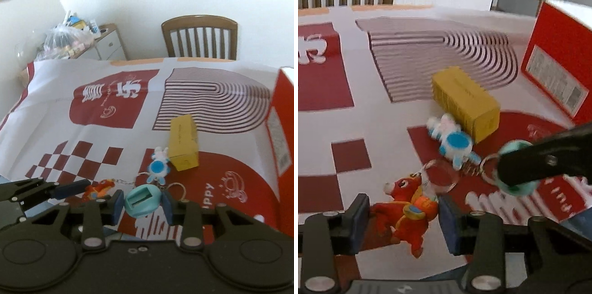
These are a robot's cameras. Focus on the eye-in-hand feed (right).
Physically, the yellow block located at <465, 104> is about 7.8cm in length.
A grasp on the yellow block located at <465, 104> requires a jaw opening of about 3.8cm.
